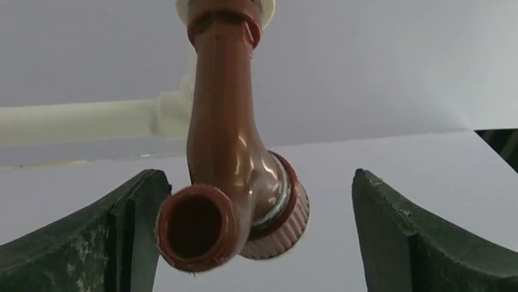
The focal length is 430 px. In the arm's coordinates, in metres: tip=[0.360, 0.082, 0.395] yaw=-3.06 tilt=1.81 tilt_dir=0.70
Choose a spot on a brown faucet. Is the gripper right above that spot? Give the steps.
Brown faucet: pixel (237, 213)
Going straight down, the gripper lands at: (258, 171)
Error right in the picture ≈ 0.040 m (as if seen from straight overhead; perspective puts the point's pixel left of the landing spot)
Error up in the picture ≈ -0.007 m
Picture right, in the arm's axes = (cos(yaw), sin(yaw)) = (cos(-3.06), sin(-3.06)) = (-0.997, -0.082)
Picture up, in the arm's axes = (-sin(yaw), cos(yaw)) = (0.082, -0.997)
Move = error right × picture right + error up × picture up = 0.040 × (-0.997, -0.082) + (-0.007) × (0.082, -0.997) = (-0.040, 0.004) m
New position = tip + move = (0.360, 0.082) + (-0.040, 0.004) = (0.320, 0.086) m
Length of the move = √((-0.040)² + 0.004²) = 0.040 m
Lined up (within 0.02 m)? 0.040 ≥ 0.02, so no
